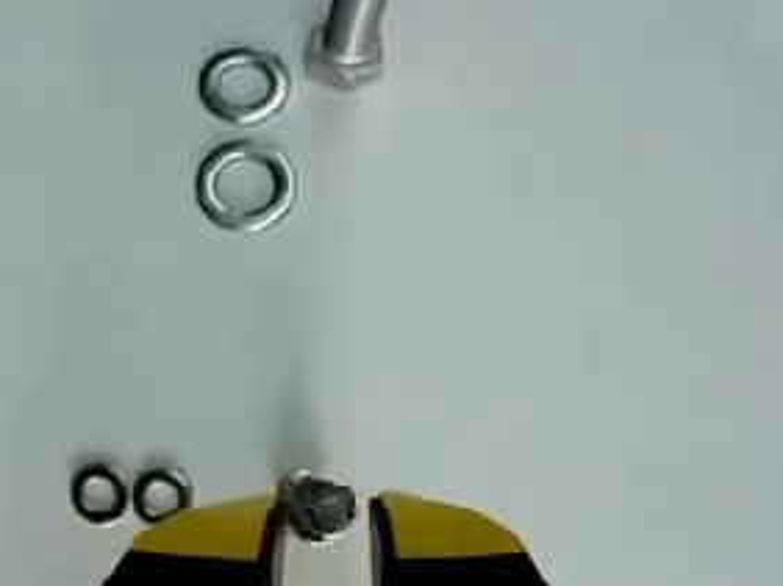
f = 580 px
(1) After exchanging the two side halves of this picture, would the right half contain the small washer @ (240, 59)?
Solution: yes
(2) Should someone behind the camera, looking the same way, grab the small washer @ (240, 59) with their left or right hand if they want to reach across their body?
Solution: right
